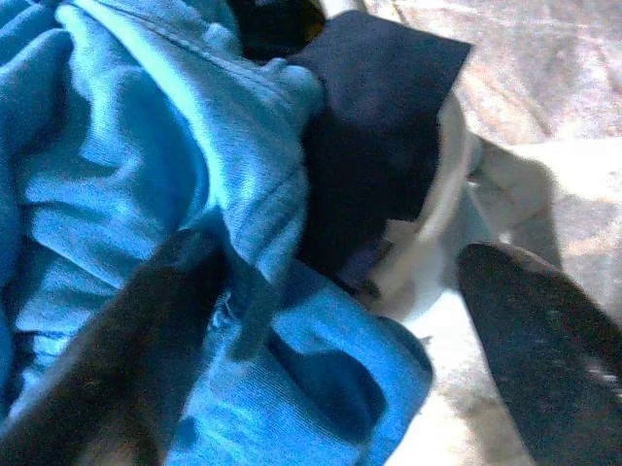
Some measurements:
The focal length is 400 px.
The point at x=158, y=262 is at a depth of 0.073 metres.
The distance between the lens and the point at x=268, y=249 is 0.089 metres.
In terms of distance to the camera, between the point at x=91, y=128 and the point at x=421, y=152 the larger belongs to the point at x=421, y=152.
